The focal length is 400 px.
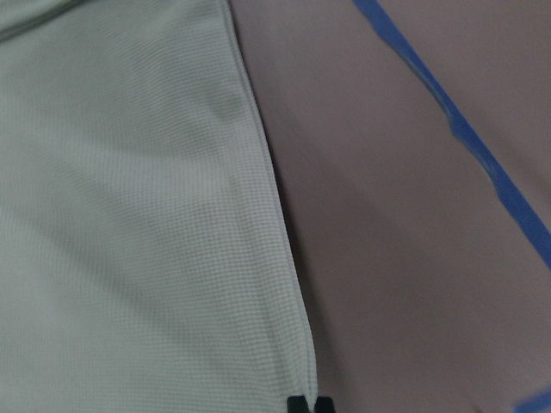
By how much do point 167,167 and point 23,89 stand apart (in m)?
0.103

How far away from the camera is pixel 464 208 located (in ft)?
0.680

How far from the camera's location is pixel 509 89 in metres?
0.198

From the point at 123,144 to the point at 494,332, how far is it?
23.1 centimetres

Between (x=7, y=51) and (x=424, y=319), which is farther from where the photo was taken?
(x=7, y=51)

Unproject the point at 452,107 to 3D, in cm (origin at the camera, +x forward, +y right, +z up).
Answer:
(20.3, 9.0, 5.0)

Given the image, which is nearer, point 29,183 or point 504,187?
point 504,187

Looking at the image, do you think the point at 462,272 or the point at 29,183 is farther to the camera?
the point at 29,183

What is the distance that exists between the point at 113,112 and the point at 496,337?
246 millimetres

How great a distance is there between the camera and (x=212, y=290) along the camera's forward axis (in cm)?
21.3

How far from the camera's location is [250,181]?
215mm

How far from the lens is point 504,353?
0.692ft

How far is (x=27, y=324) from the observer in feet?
0.823

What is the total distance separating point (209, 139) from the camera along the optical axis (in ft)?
0.726

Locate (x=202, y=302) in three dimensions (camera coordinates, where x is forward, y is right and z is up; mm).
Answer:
(217, -40, -53)

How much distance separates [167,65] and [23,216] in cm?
13.1

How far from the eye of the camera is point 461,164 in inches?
8.09

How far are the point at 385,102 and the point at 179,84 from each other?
113 mm

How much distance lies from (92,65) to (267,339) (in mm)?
182

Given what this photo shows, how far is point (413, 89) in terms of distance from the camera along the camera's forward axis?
0.206m

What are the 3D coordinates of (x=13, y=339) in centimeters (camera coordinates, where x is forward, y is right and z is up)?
(25.3, -16.8, -8.6)
